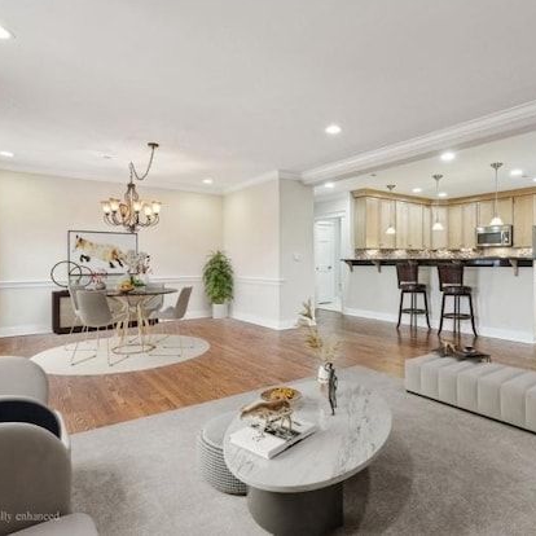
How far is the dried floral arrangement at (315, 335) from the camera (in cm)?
207.8
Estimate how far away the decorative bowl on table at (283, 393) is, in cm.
200.4
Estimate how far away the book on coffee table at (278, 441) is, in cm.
167.1
